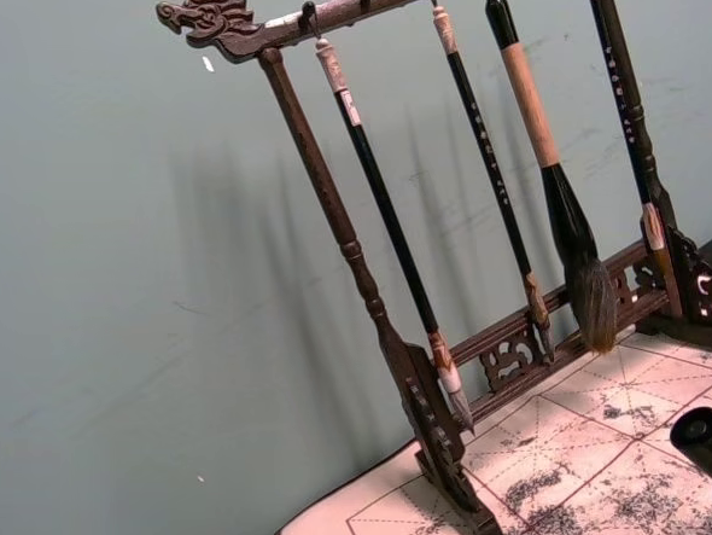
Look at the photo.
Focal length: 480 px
Does the camera see the surface at x=371, y=349 from a shorter distance than the surface at x=140, y=246?
No.
How much distance separates the camera from the surface at x=99, y=304? Give it in centimetres. A rough figure will do. Tell me briefly.
Looking through the camera, the surface at x=99, y=304 is about 32 centimetres away.
Say the depth of the surface at x=56, y=443. Give it in centimetres. A rough figure will do. Tell me briefly.
In camera coordinates, the surface at x=56, y=443 has a depth of 31 centimetres.
Give me the depth of the surface at x=260, y=126. Give it in centimetres. A rough figure will do. Tell me briefly.
The z-distance from the camera to the surface at x=260, y=126 is 35 centimetres.
